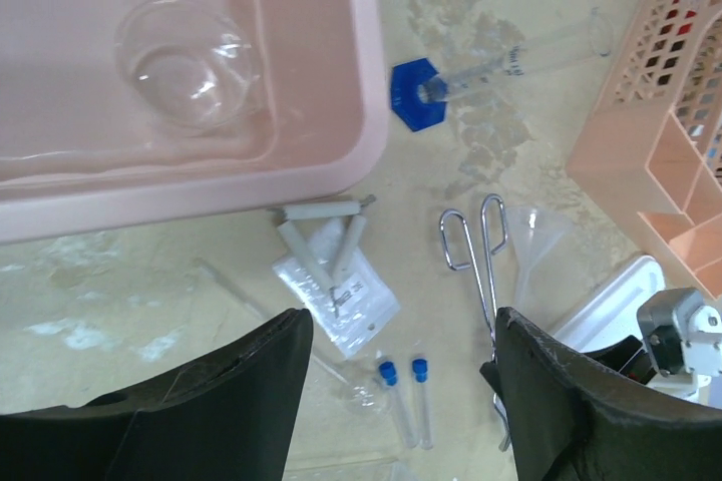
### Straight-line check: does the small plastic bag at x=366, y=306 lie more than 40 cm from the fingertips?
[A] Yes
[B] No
[B]

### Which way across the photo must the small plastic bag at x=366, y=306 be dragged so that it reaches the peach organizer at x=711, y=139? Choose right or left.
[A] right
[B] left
[A]

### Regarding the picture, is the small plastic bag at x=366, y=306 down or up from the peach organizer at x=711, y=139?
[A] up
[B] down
[B]

